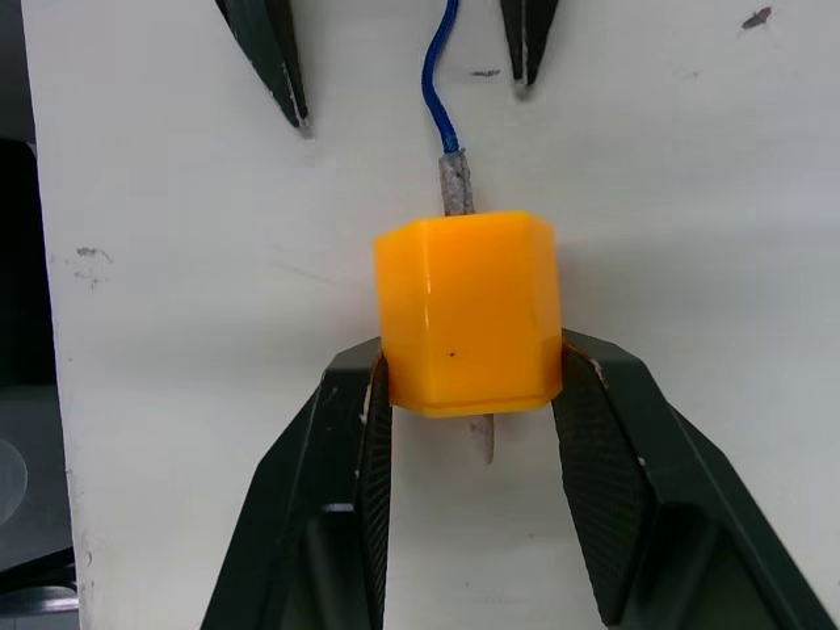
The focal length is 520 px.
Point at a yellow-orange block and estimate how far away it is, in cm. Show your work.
Position in the image: (467, 289)
Endpoints: (461, 216), (478, 413)
Apparent span = √((478 - 461)² + (413 - 216)²) = 198 px
Actual span ≈ 3.0 cm
Depth = focal length × actual span / apparent span = 520 × 3.0 / 198 = 7.9 cm
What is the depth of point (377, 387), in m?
0.078
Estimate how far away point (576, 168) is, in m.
0.112
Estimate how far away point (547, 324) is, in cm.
8.3
